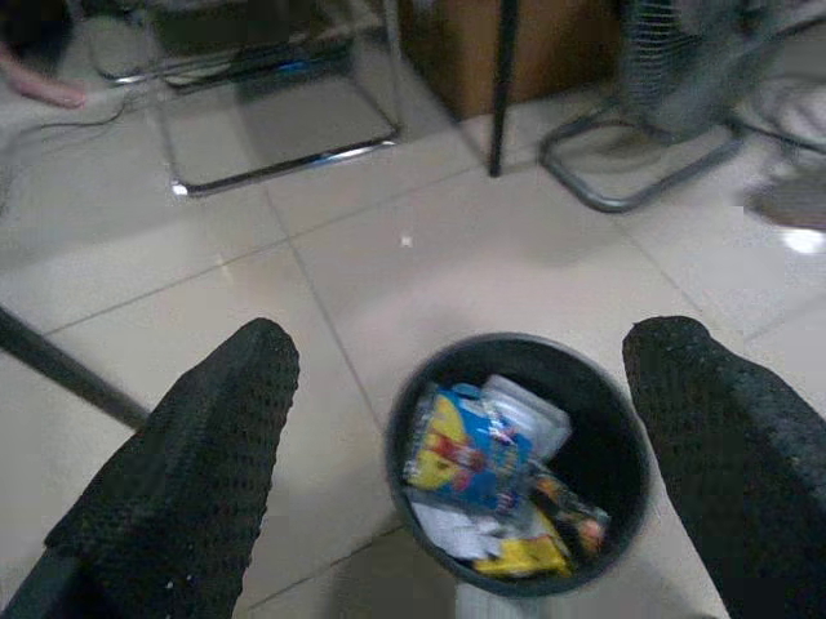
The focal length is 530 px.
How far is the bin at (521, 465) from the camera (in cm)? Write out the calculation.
Real size ~ 23.7 cm
Endpoints: (386, 465), (645, 465)
Size in pixels = 645 - 386 = 259 px
Depth = focal length * real size / size in pixels = 530 * 23.7 / 259 = 48.5 cm
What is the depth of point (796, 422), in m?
0.07
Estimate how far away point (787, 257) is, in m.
0.91
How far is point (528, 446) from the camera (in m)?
0.55
